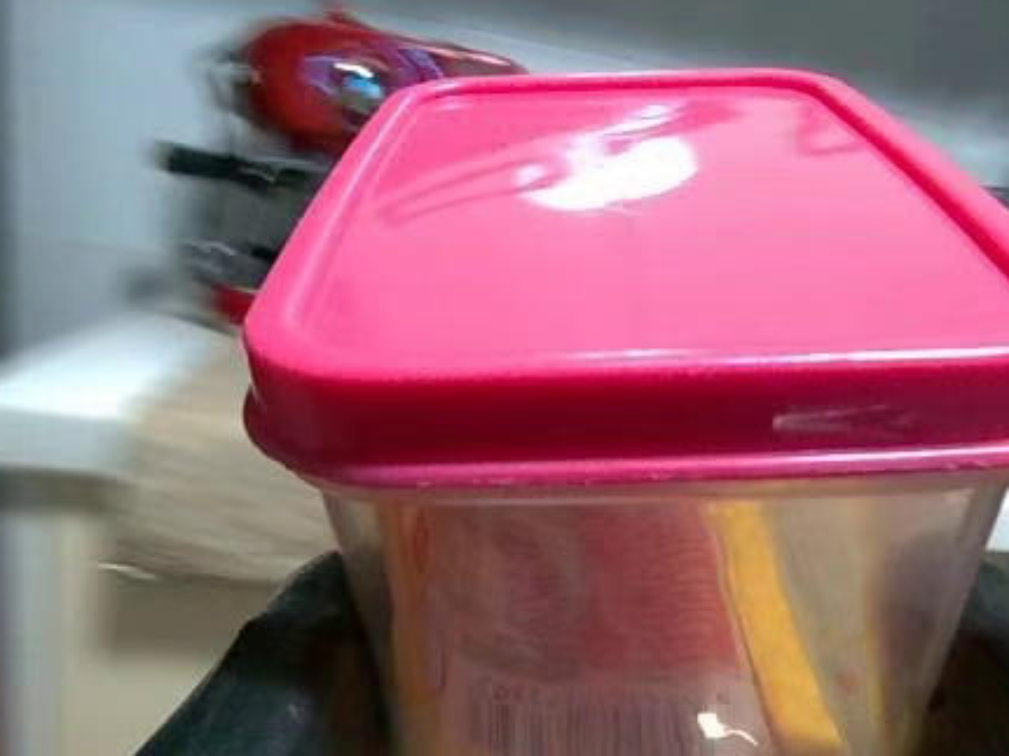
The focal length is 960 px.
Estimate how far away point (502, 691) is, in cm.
8.4
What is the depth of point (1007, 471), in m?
0.063
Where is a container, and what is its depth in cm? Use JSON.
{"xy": [663, 380], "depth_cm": 6.0}
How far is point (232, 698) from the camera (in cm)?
6.8
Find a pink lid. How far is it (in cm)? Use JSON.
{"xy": [626, 277], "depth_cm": 7.4}
